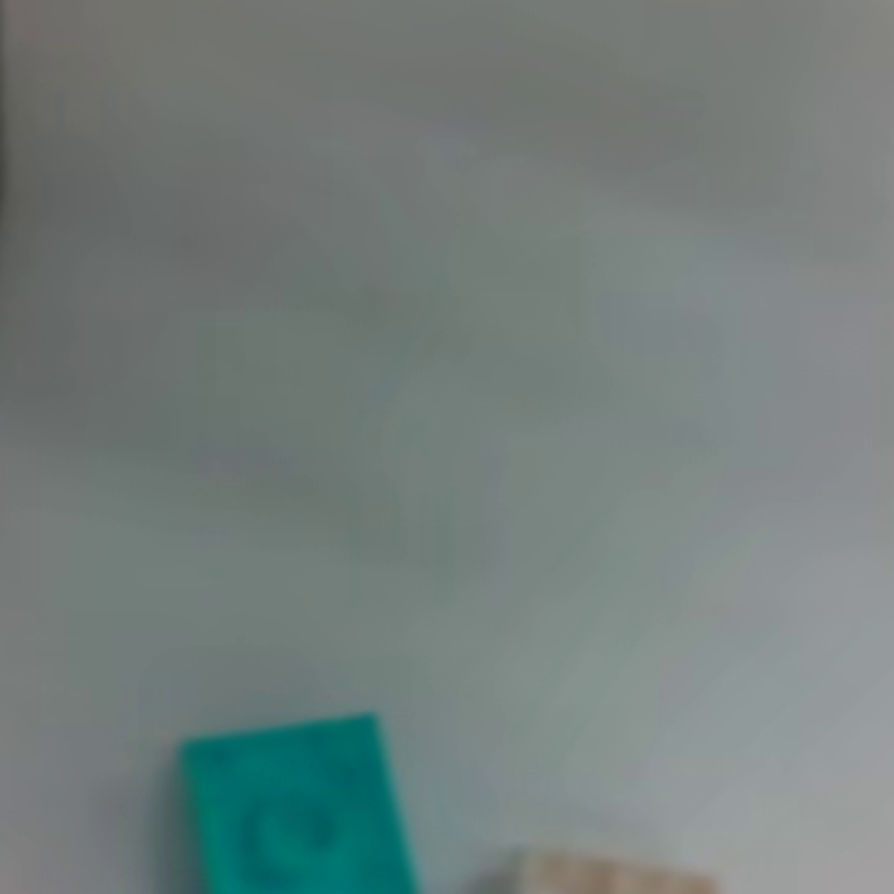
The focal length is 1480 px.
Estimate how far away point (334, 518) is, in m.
0.255
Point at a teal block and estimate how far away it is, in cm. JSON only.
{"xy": [297, 824], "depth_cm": 22.7}
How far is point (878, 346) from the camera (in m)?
0.285
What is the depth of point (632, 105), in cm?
29.6
